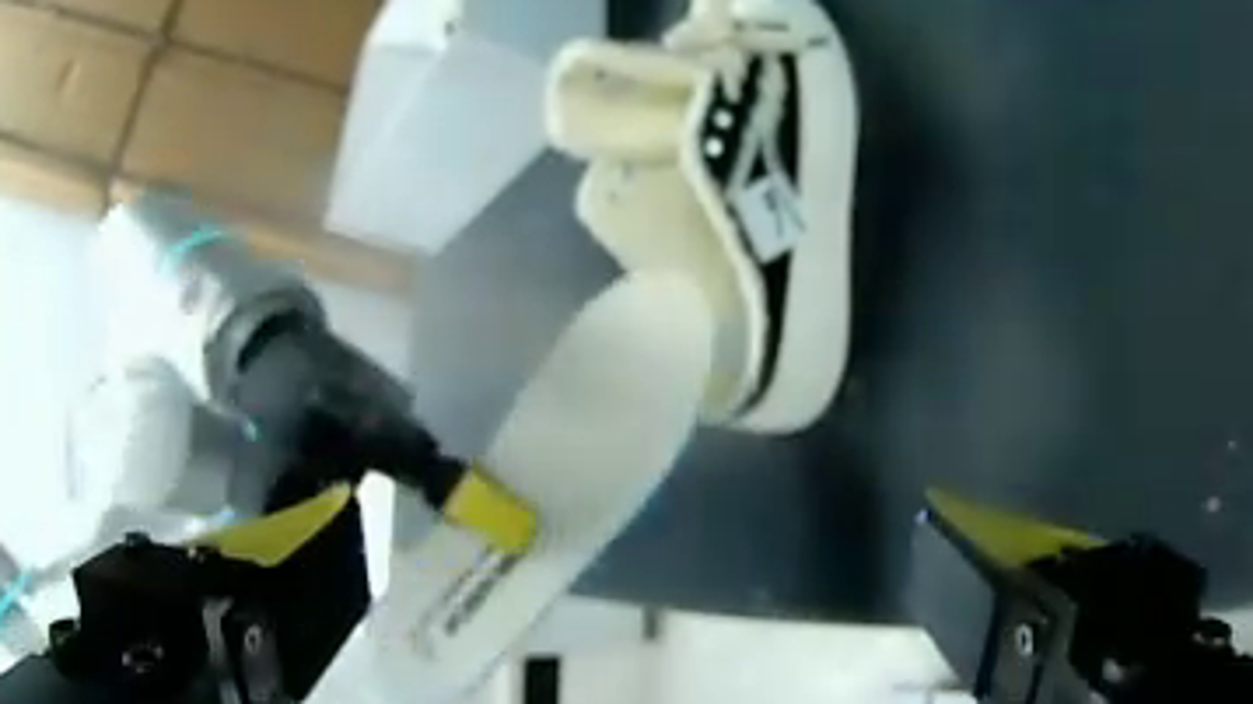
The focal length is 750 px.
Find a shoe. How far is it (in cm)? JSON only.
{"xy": [715, 134], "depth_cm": 33.2}
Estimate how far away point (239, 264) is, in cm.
39.5
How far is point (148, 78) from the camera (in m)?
1.364
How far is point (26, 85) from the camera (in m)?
1.184
